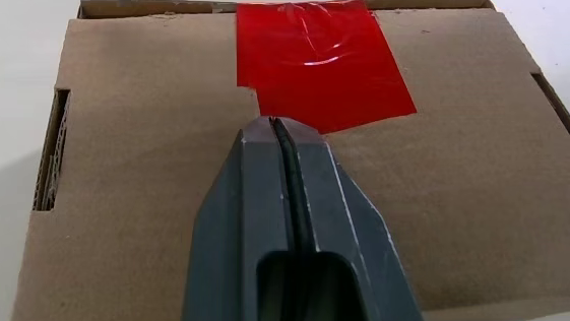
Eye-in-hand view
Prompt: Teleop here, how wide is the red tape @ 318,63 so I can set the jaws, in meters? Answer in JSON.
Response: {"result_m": 0.051}

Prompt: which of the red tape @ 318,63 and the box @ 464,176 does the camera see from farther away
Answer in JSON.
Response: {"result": "red tape"}

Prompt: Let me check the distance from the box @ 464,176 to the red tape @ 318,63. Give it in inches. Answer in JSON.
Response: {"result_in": 2.1}

